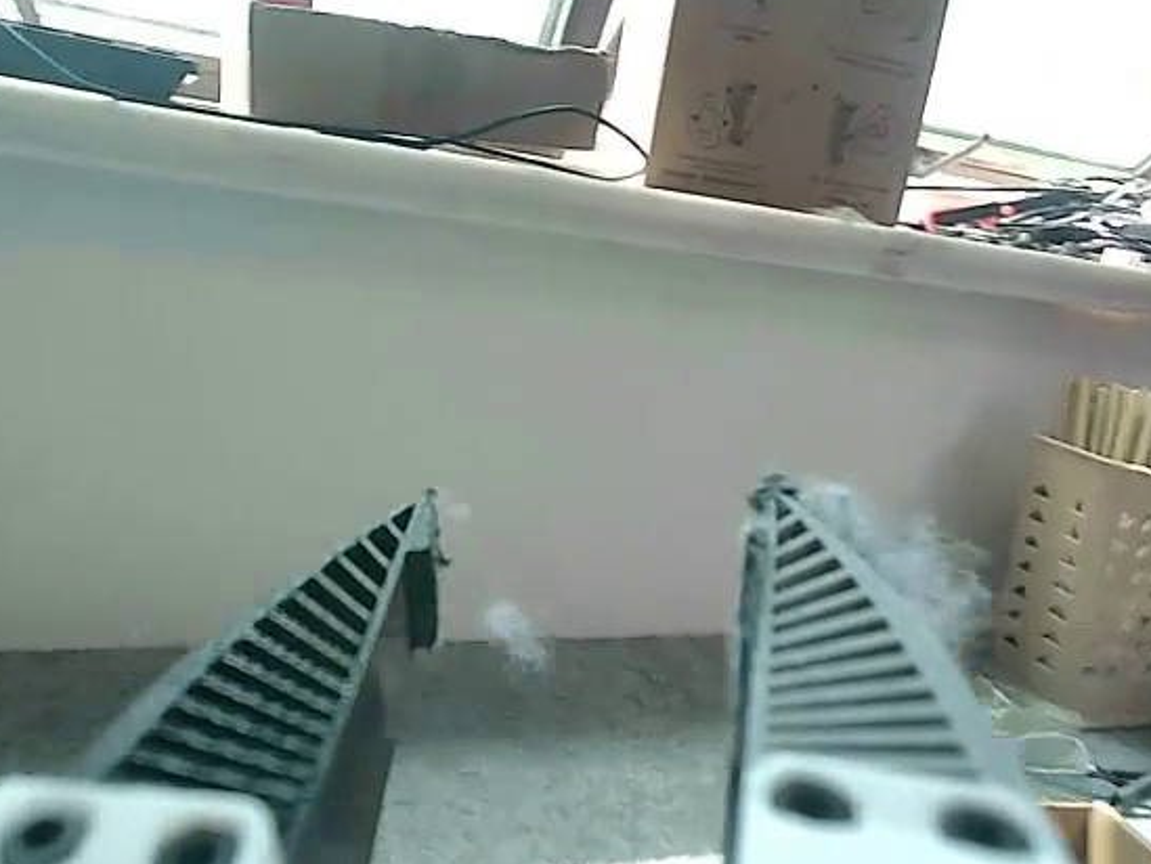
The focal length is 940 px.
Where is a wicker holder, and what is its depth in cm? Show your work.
Position in the image: (1087, 548)
Endpoints: (1074, 445), (1074, 711)
Size in pixels = 711 - 445 = 266 px
Real size ~ 15.6 cm
Depth = focal length * real size / size in pixels = 940 * 15.6 / 266 = 55.1 cm
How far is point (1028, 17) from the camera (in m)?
1.200
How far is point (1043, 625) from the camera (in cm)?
57.1
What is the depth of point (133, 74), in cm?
40.0
